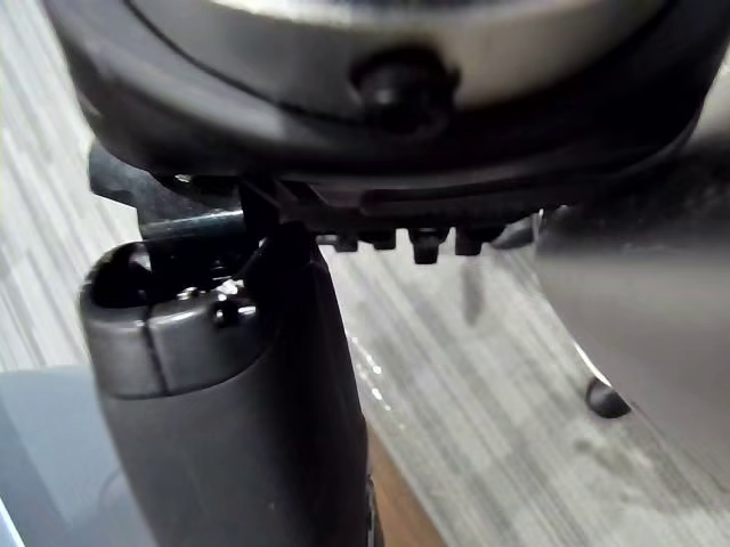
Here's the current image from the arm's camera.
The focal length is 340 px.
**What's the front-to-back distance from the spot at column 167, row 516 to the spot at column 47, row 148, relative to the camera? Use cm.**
82.3

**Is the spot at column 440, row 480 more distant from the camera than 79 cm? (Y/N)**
N

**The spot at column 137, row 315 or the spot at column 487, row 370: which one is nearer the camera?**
spot at column 137, row 315

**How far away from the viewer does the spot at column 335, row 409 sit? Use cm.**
7.4

